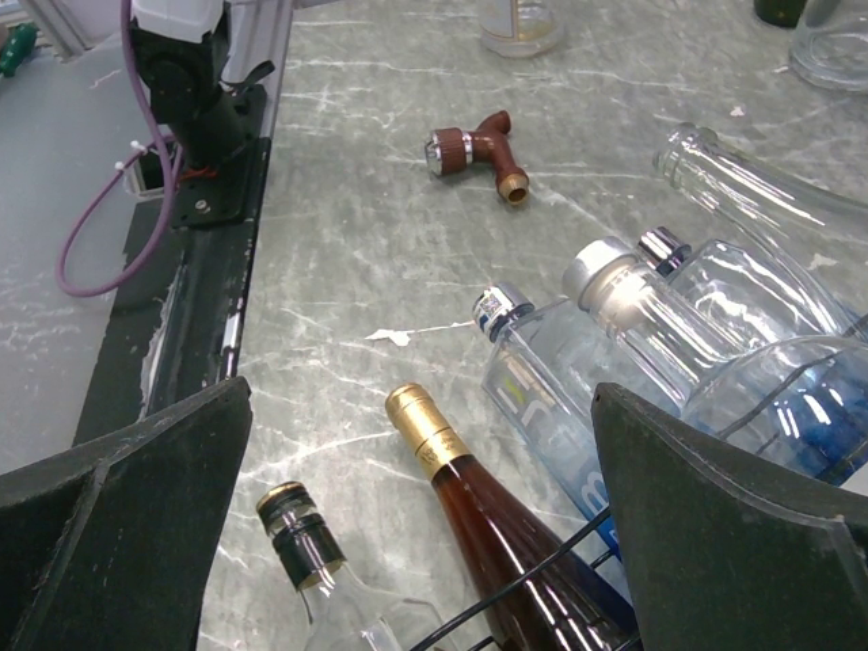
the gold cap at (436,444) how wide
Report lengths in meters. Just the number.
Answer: 0.03
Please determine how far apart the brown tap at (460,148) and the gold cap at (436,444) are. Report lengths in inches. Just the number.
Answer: 11
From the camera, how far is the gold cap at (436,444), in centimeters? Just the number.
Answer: 34
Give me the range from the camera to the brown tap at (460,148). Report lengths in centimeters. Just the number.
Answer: 50
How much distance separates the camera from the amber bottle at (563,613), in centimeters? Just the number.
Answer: 27
